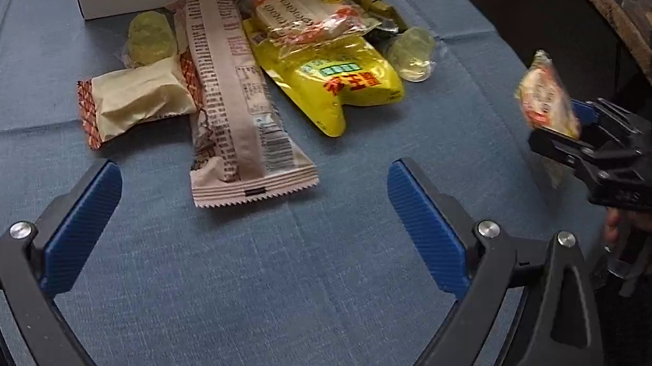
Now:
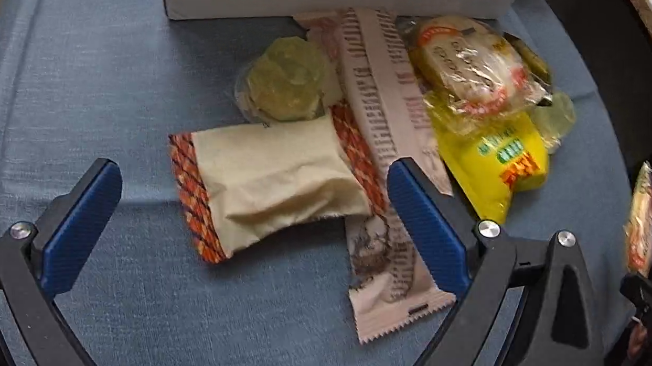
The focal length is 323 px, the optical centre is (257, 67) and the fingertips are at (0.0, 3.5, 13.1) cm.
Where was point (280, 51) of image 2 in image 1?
[140, 21]
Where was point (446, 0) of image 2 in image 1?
out of view
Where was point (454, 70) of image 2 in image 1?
[276, 17]
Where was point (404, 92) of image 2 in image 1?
[228, 34]
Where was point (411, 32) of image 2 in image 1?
[252, 0]
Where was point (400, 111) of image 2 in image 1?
[222, 46]
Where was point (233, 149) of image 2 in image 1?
[111, 80]
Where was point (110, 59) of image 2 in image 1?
[47, 49]
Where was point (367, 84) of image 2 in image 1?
[200, 33]
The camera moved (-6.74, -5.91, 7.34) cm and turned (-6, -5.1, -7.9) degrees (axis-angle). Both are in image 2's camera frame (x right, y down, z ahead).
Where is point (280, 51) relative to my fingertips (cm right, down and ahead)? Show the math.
Same point in image 1: (140, 21)
Lens distortion: too large to triangulate
Depth by eye ~ 14.7 cm
Right of the camera = (x - centre x) * depth / focal length = (280 - 257) * 14.7 / 323 = 1.0 cm
Down from the camera = (y - centre y) * depth / focal length = (51 - 67) * 14.7 / 323 = -0.7 cm
Offset = (right, down, depth) - fingertips = (1.0, -0.7, 14.7) - (0.0, 3.5, 13.1) = (1.0, -4.2, 1.6) cm
Is that point where the fingertips would close? no
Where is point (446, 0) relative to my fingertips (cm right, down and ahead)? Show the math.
Same point in image 1: out of view, so can't triangulate
Depth by eye ~ 20.5 cm
Right of the camera ~ 14.0 cm
Down from the camera ~ -4.9 cm
Offset = (right, down, depth) - fingertips = (14.0, -4.9, 20.5) - (0.0, 3.5, 13.1) = (14.0, -8.4, 7.4) cm
Is that point where the fingertips would close? no
